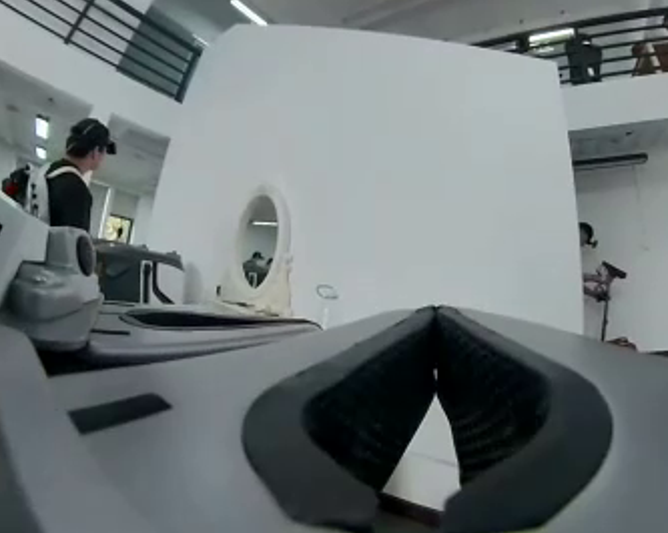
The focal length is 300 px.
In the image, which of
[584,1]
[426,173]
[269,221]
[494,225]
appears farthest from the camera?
[584,1]

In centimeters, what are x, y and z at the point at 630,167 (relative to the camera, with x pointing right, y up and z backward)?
(329.5, 90.7, -223.9)

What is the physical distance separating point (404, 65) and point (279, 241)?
1.212 metres

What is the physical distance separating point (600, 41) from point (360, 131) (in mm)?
3309

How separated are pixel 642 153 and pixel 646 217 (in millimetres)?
754

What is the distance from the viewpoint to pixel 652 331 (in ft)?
7.301

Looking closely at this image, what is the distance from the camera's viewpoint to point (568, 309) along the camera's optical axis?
0.888 meters

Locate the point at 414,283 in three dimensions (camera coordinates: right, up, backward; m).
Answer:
(0.328, -0.080, -1.289)

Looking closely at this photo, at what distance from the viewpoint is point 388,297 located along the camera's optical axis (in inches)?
54.07

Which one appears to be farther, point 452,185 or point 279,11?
point 279,11

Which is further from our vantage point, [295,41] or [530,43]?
[530,43]

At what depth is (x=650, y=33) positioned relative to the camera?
1371 mm

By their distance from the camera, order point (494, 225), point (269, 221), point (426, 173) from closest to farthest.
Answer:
point (494, 225) < point (426, 173) < point (269, 221)

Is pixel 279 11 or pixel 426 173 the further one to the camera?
pixel 279 11

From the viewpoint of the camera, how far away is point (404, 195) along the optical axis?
4.367 ft

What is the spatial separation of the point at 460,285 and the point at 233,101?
8.114 ft

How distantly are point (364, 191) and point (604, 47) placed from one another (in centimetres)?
337.6

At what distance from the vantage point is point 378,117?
1.454 meters

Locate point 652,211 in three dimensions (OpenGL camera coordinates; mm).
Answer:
(3393, 333, -2130)

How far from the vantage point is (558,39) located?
2.284m

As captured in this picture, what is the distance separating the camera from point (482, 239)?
1.092 meters

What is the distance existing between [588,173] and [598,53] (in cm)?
148.5

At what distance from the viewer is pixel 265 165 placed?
2.055m
